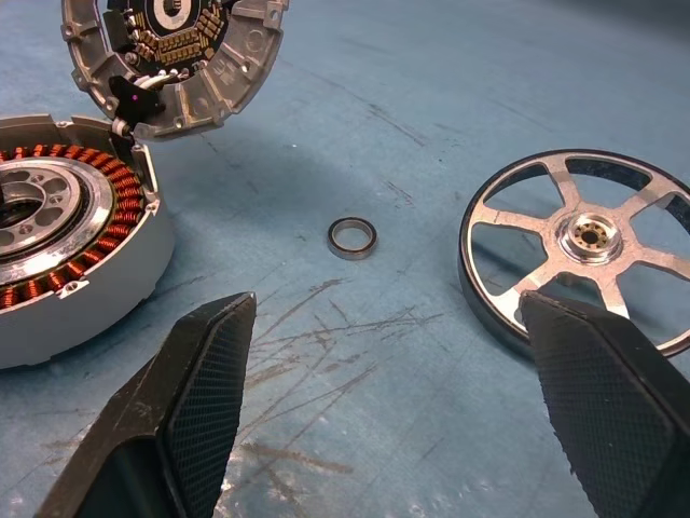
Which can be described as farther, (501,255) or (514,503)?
(501,255)

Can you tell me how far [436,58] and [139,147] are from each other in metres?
0.211

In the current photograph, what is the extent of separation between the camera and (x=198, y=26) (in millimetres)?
147

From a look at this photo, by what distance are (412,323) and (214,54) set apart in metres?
0.117

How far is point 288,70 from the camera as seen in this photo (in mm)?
265

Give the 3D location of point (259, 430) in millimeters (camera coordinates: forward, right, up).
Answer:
(127, -24, -51)

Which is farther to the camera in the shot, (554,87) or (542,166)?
(554,87)

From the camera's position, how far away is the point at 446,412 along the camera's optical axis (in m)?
0.134

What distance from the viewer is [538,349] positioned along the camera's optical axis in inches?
3.80

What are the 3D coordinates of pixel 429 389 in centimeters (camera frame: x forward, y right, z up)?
(13.8, 3.0, -4.2)

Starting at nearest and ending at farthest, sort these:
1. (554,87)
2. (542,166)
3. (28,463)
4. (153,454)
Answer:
(153,454)
(28,463)
(542,166)
(554,87)

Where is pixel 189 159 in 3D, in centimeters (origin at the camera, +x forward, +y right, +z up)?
(20.5, -7.1, 4.8)

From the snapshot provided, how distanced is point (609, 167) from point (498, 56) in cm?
15.8

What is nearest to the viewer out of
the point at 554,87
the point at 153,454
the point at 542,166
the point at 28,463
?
the point at 153,454

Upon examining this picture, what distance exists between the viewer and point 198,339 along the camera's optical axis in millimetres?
76

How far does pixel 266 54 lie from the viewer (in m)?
0.138

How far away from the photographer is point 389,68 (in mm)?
273

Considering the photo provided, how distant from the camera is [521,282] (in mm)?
152

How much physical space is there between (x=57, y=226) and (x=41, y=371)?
47 millimetres

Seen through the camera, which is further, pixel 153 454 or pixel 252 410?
pixel 252 410

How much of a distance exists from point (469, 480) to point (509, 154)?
16.2cm

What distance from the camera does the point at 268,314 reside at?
0.152 metres

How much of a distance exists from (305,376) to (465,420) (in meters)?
0.052
